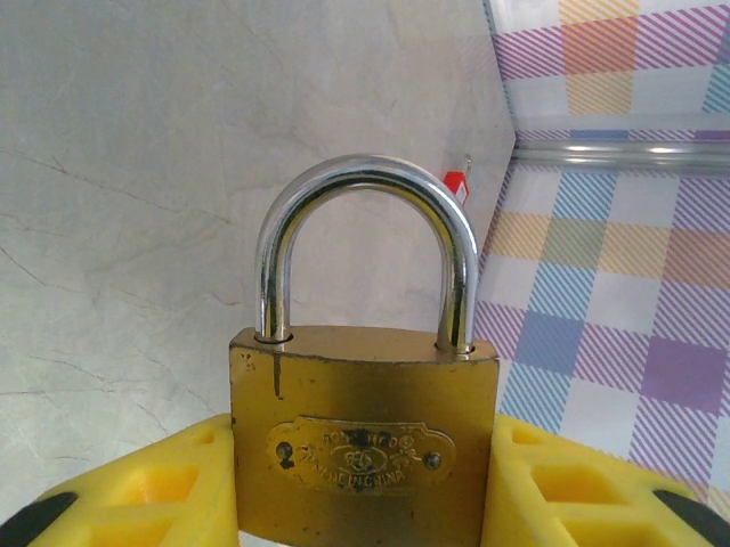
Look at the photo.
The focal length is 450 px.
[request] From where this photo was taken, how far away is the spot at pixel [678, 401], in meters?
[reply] Measured from the camera, the spot at pixel [678, 401] is 0.597 m away.
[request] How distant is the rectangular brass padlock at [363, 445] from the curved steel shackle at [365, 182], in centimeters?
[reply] Taking depth into account, the curved steel shackle at [365, 182] and the rectangular brass padlock at [363, 445] are 4.4 cm apart.
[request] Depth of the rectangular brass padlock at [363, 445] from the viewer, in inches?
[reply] In camera coordinates, the rectangular brass padlock at [363, 445] has a depth of 3.0 in.
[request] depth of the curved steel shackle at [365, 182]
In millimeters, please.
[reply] The distance between the lens and the curved steel shackle at [365, 182] is 73 mm.
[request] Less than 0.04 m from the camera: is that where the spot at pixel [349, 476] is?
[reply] No.
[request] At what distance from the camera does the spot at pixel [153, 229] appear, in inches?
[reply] The spot at pixel [153, 229] is at a depth of 9.3 in.
